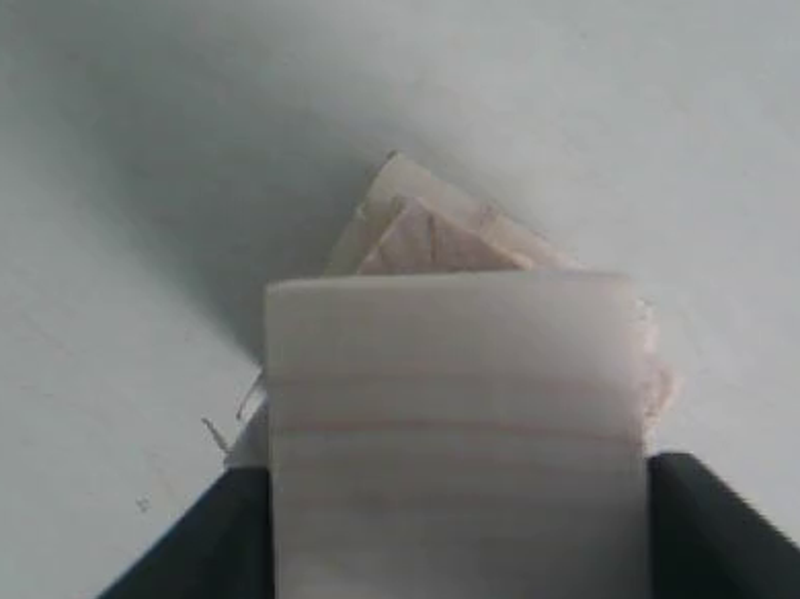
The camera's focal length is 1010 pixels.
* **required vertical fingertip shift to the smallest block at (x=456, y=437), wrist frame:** up 0.016m
